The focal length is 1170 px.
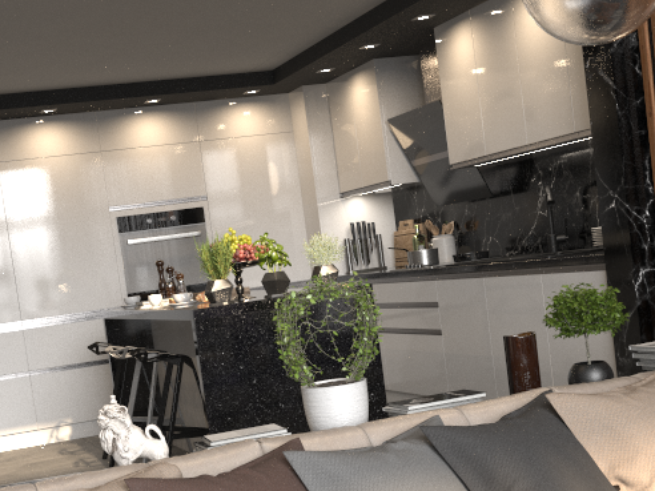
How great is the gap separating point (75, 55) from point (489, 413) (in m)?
4.09

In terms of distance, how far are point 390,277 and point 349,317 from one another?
2.02 m

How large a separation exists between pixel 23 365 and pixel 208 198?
1.82m

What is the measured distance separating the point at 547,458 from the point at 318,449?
0.64m

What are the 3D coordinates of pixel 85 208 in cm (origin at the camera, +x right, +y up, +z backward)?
(-173, 27, -829)

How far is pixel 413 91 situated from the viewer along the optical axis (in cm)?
799

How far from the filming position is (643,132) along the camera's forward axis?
5274 millimetres

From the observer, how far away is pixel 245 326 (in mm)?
5387

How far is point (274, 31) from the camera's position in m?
6.99

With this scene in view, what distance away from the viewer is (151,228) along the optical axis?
8.45 meters

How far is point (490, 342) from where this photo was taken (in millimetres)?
6490

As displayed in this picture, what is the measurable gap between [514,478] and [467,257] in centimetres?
422

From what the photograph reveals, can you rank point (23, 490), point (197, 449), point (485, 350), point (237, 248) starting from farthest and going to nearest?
point (485, 350)
point (237, 248)
point (197, 449)
point (23, 490)

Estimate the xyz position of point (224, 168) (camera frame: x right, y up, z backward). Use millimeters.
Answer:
(-767, 565, -8690)

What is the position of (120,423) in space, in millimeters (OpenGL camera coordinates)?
(-629, -541, -3478)

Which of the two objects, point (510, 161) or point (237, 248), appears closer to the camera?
point (237, 248)

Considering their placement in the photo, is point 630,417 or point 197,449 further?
point 197,449

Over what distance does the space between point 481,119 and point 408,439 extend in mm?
3669

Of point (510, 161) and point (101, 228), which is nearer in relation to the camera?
point (510, 161)

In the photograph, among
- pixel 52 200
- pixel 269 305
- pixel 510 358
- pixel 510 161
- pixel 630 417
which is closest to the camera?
pixel 630 417

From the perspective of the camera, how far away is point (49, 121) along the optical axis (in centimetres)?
823

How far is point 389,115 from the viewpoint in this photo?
7921 millimetres

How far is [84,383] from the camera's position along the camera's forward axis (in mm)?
8212
